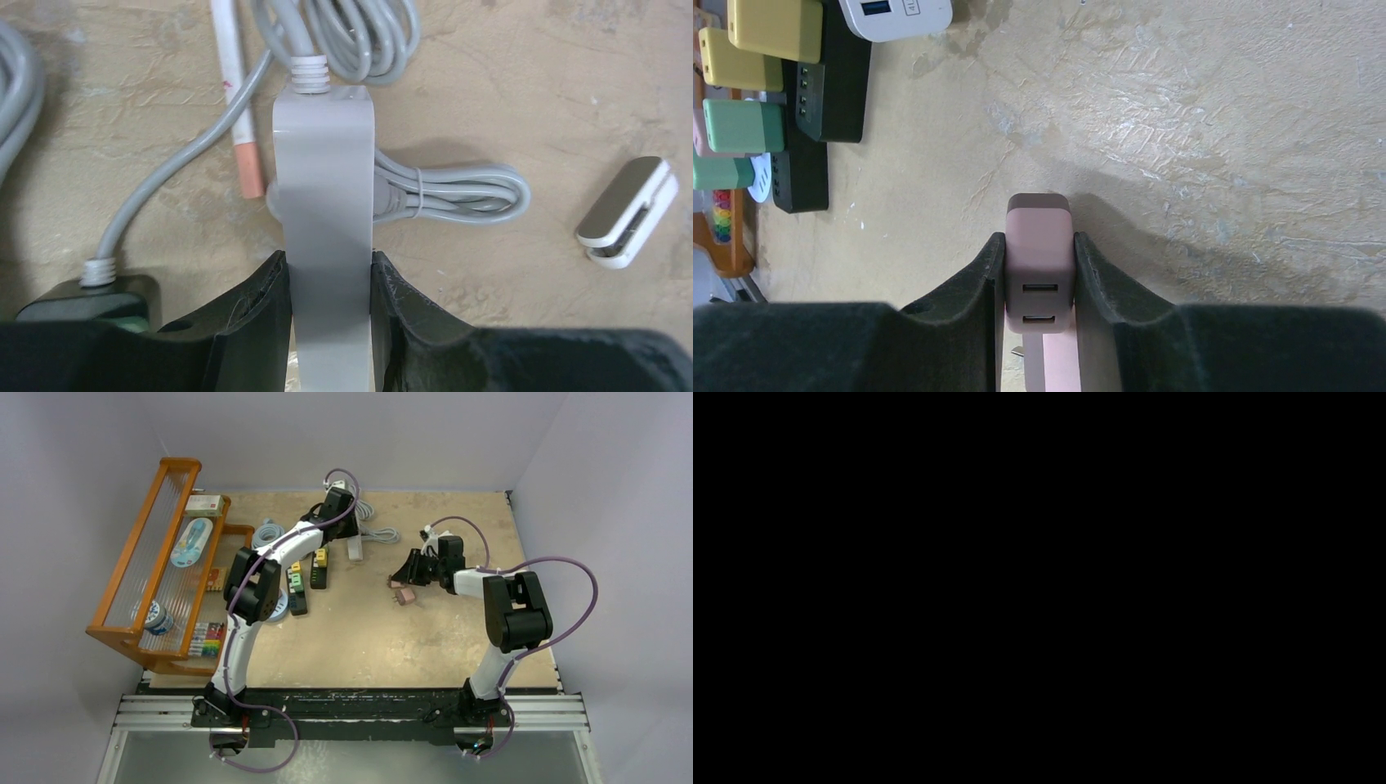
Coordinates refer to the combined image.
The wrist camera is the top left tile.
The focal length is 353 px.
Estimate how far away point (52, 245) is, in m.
0.170
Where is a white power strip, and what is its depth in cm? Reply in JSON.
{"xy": [324, 188], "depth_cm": 10.4}
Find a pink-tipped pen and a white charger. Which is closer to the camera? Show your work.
Pink-tipped pen: at (244, 132), depth ≈ 19.6 cm
White charger: at (627, 213), depth ≈ 27.7 cm
Compare the depths: 19.6 < 27.7
Closer to the camera: pink-tipped pen
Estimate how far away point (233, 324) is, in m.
0.073
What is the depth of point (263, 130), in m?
0.204
